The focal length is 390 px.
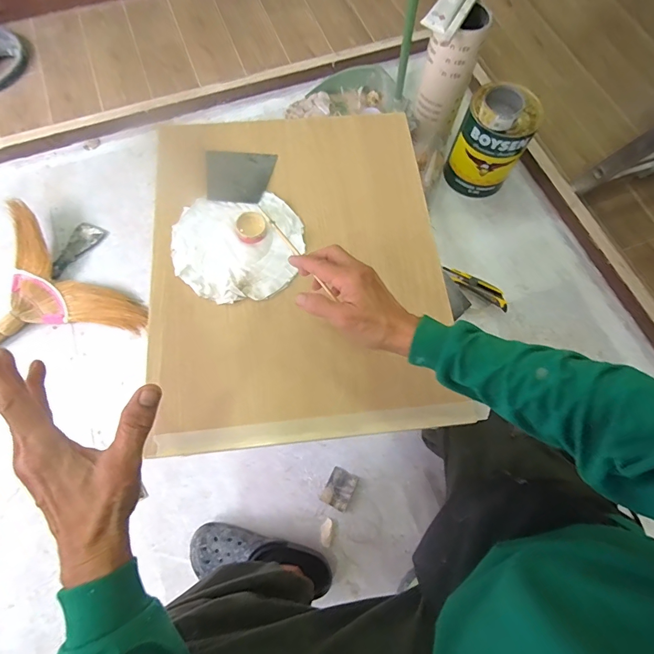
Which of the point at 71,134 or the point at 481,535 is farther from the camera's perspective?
the point at 71,134

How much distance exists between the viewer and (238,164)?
591 millimetres

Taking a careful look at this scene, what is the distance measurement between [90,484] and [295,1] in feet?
7.347

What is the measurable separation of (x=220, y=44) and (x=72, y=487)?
2.007 m

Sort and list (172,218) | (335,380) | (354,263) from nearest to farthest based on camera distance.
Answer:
1. (354,263)
2. (335,380)
3. (172,218)

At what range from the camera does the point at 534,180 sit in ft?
3.392

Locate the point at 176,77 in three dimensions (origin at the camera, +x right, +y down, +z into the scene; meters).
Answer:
(-0.634, -1.047, 1.627)

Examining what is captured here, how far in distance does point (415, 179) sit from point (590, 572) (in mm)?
514

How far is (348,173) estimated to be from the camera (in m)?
0.580

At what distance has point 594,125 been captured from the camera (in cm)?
156.5

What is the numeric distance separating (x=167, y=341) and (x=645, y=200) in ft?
6.067

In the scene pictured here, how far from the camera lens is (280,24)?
1765 mm

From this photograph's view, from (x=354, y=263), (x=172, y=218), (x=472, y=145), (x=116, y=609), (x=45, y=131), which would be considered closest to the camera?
(x=116, y=609)

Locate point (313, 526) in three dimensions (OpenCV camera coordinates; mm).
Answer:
(-26, 391, 758)

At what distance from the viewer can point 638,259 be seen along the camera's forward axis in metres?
1.428

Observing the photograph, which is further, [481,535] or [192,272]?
[192,272]

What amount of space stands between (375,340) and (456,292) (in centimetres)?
53.8

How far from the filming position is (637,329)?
2.980ft

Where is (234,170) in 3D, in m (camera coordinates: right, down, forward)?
(-0.140, -0.237, 0.586)

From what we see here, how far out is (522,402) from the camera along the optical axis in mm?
353

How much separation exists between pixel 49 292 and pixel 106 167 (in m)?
0.395

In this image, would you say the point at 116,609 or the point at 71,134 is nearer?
the point at 116,609

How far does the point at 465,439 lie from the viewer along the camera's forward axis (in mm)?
604
